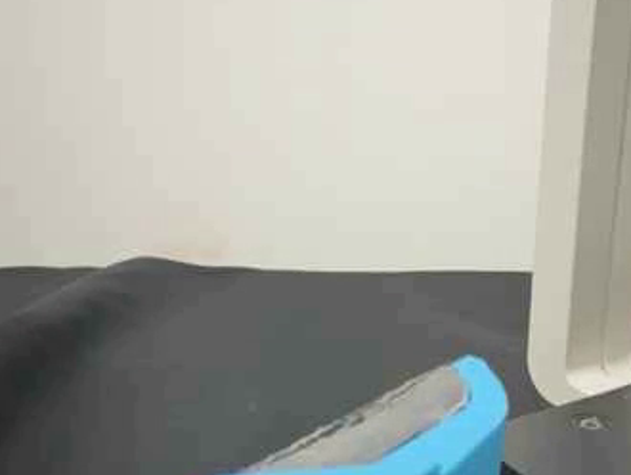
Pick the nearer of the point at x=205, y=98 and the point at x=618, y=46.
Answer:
The point at x=618, y=46.
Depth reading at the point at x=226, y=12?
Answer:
Approx. 1.032 m.
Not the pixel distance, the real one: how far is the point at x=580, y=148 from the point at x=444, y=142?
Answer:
Approx. 0.748 m.
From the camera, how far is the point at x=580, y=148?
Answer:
Approx. 0.293 m.
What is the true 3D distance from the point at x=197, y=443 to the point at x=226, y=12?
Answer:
Approx. 0.563 m.
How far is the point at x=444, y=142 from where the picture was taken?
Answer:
Approx. 1.033 m.
